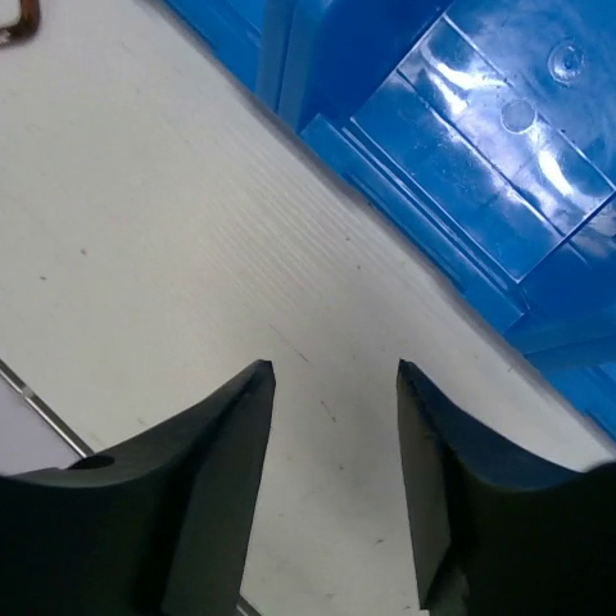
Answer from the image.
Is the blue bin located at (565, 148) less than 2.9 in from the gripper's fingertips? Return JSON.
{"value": false}
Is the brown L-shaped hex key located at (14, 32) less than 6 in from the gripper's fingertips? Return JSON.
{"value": false}
